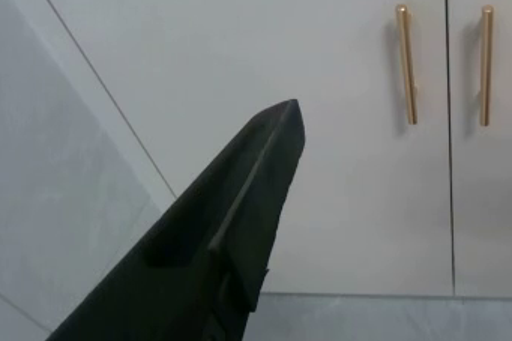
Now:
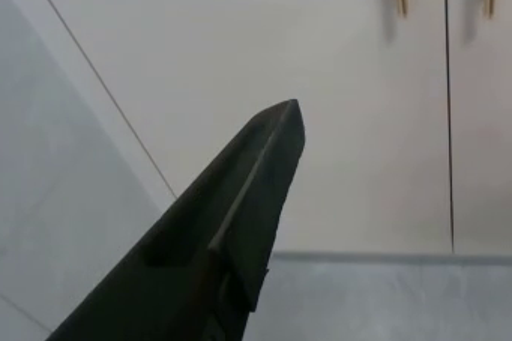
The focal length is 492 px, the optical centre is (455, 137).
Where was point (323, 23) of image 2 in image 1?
[344, 122]
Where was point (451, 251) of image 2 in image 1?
[451, 293]
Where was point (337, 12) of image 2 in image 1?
[356, 115]
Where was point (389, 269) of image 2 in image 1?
[396, 303]
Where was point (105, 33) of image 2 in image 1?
[158, 128]
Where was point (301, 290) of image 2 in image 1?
[316, 323]
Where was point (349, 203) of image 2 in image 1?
[362, 255]
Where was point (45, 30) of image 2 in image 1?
[107, 125]
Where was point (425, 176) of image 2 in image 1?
[430, 235]
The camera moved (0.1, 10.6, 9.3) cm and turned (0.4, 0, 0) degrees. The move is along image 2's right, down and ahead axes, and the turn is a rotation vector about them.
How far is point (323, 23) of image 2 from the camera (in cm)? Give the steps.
In image 1: (344, 122)
Lens distortion: small
Without the rotation = (344, 122) rotated by (-0.4, 0, 0) degrees = (344, 125)
Disparity in y = 125 - 23 = 102 px
Pixels from centre = 125 - 137 = -12 px
Depth = (focal length * move down - pixels from centre * move ahead) / disparity = (492 * 10.6 - (-12) * 9.3) / 102 = (5215.2 - (-111.6)) / 102 = 5326.8 / 102 = 52.2 cm
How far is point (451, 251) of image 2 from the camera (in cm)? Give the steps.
In image 1: (451, 293)
Lens distortion: small
Without the rotation = (451, 293) rotated by (-0.4, 0, 0) degrees = (451, 297)
Disparity in y = 297 - 251 = 46 px
Pixels from centre = 297 - 137 = 160 px
Depth = (focal length * move down - pixels from centre * move ahead) / disparity = (492 * 10.6 - 160 * 9.3) / 46 = (5215.2 - 1488) / 46 = 3727.2 / 46 = 81.0 cm
